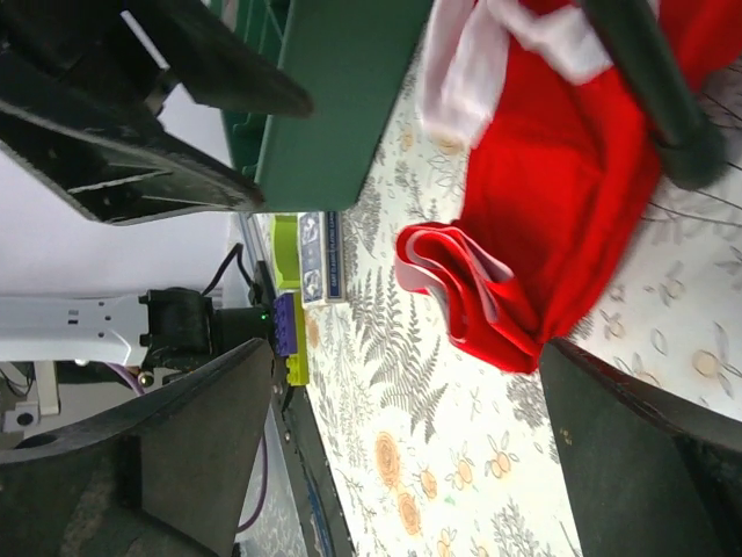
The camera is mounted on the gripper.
toward the stand at x=655, y=93, the camera-relative depth direction for the underwear at x=562, y=197: closer
The stand at x=655, y=93 is the target; the vertical direction the underwear at x=562, y=197 needs to travel in the image is up.
With respect to the fingertips, the stand at x=655, y=93 shows up on the right side of the frame.
